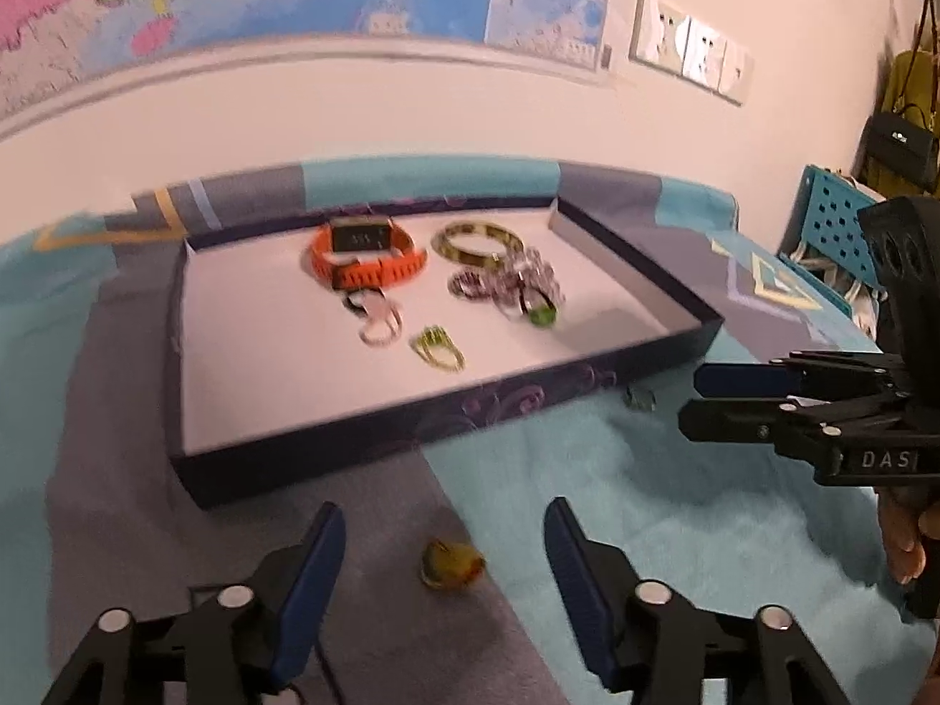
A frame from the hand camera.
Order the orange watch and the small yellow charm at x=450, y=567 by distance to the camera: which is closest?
small yellow charm
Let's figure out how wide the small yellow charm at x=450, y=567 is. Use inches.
0.8
